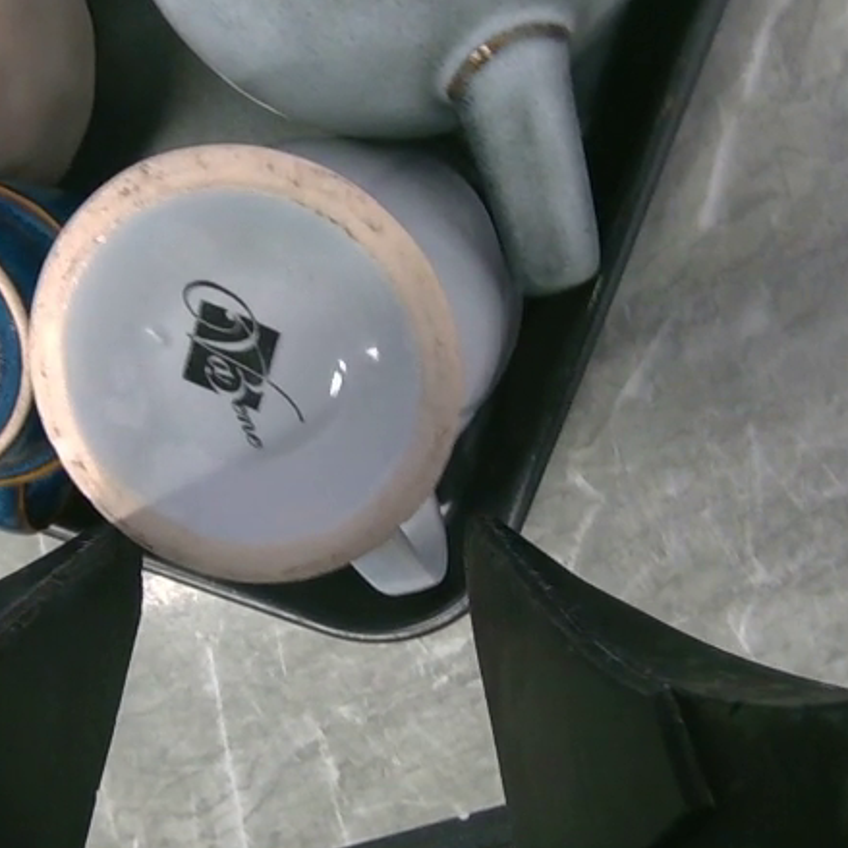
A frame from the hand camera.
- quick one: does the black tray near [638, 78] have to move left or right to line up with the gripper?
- left
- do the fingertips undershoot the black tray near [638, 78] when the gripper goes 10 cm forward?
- no
